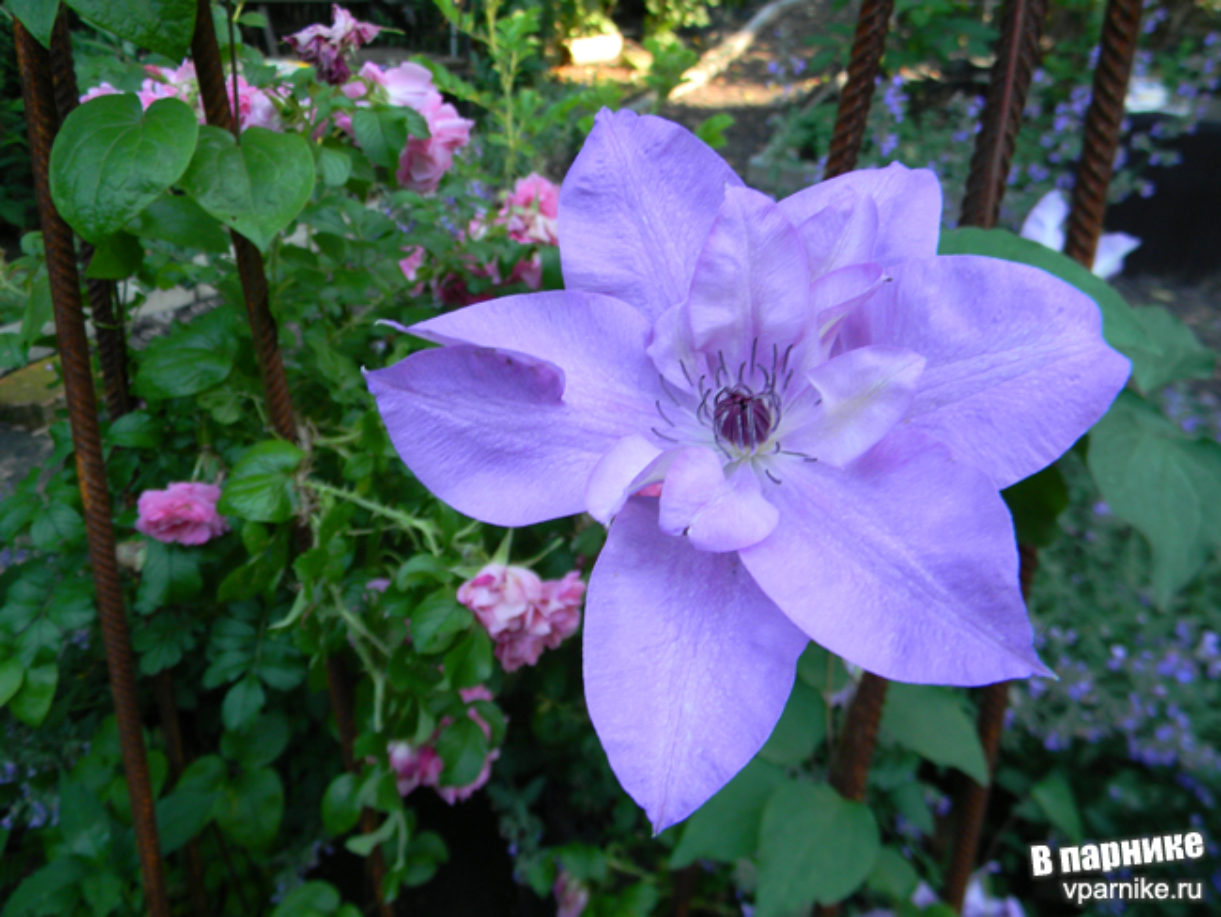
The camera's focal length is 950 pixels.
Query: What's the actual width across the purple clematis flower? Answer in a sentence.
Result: The purple clematis flower measures 12.1 cm across.
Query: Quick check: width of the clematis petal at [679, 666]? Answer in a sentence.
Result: The clematis petal at [679, 666] has a width of 3.7 cm.
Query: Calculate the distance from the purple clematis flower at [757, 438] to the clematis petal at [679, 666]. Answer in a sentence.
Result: The straight-line distance between the purple clematis flower at [757, 438] and the clematis petal at [679, 666] is 4.7 cm.
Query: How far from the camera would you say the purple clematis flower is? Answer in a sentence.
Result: The estimated depth of the purple clematis flower from the camera is 17.9 cm.
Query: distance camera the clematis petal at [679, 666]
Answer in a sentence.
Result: Seen from the camera, the clematis petal at [679, 666] lies at a depth of 15.8 cm.
